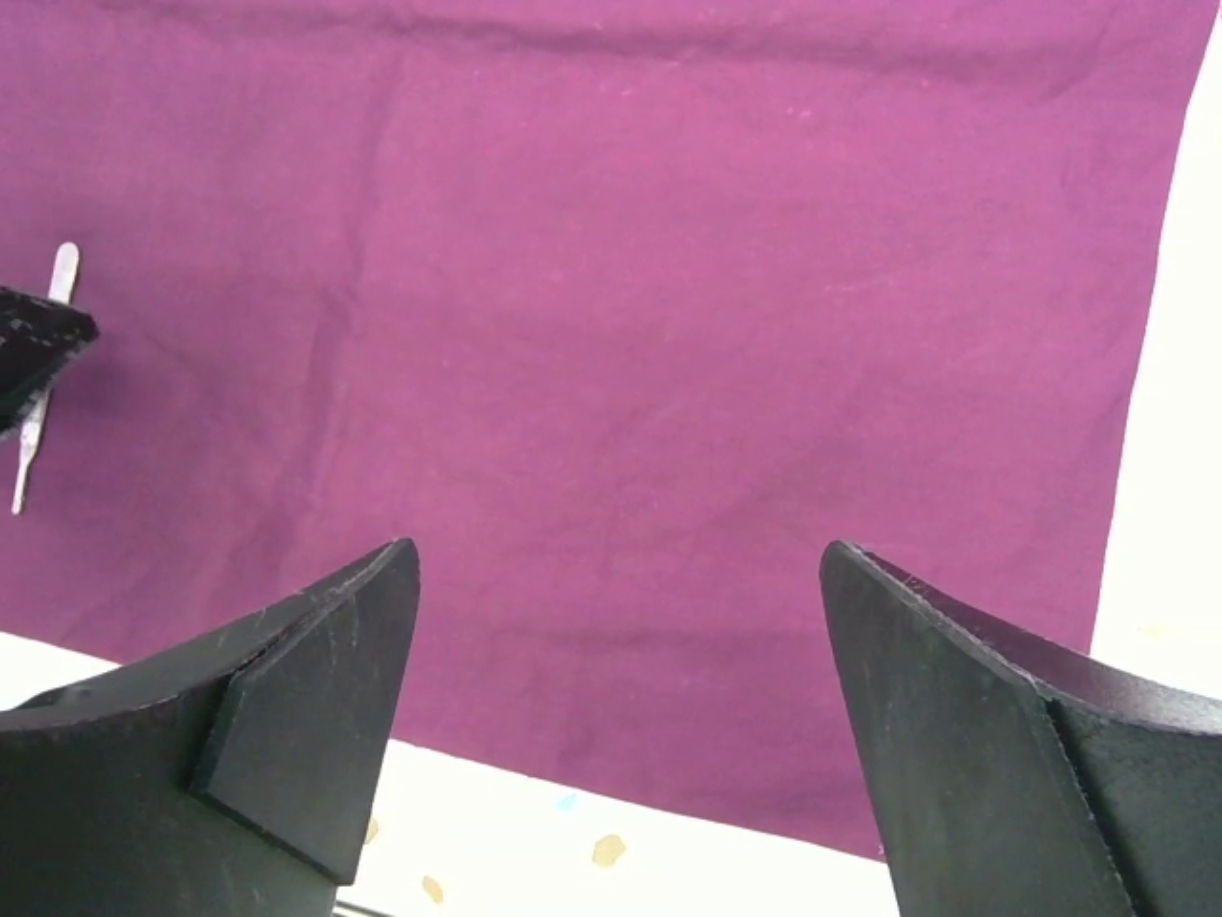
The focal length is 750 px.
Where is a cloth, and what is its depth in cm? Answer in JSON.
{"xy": [625, 304], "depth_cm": 29.8}
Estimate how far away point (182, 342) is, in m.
0.328
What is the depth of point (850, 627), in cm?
13.2
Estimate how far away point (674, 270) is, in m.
0.296
